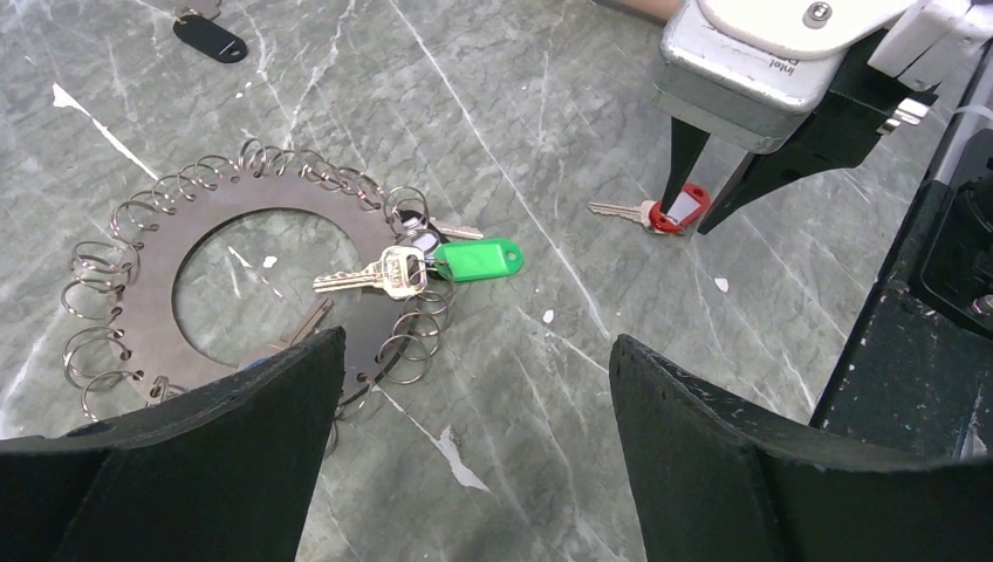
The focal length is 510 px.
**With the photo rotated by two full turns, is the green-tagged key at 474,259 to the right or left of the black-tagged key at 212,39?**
right

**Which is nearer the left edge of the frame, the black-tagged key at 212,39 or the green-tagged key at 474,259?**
the black-tagged key

